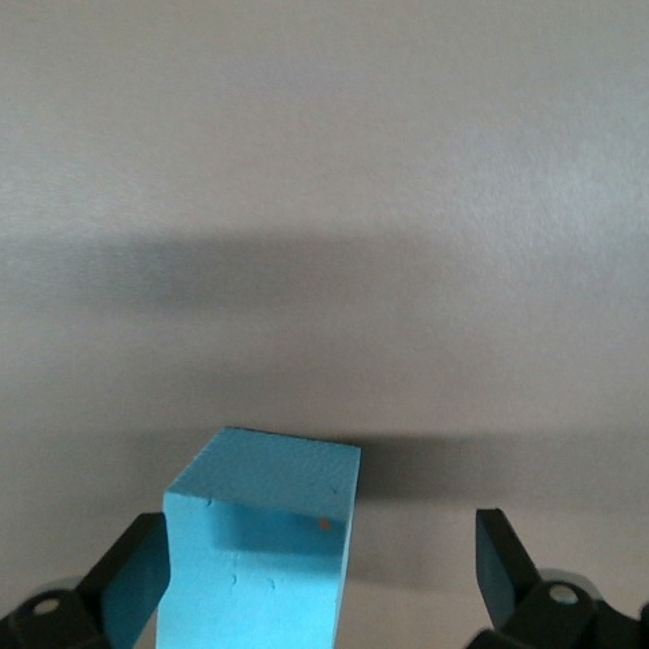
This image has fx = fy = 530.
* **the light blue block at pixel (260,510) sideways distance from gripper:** 2 cm left.
